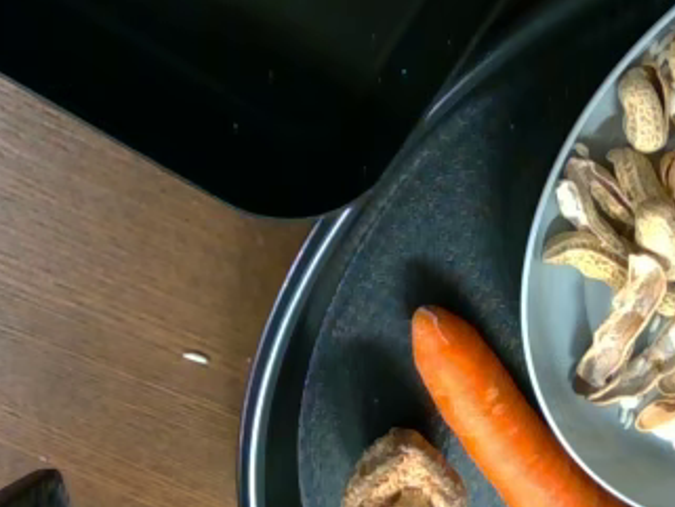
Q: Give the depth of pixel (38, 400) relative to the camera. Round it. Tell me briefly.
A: I'd estimate 22 cm.
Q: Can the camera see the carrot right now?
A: yep
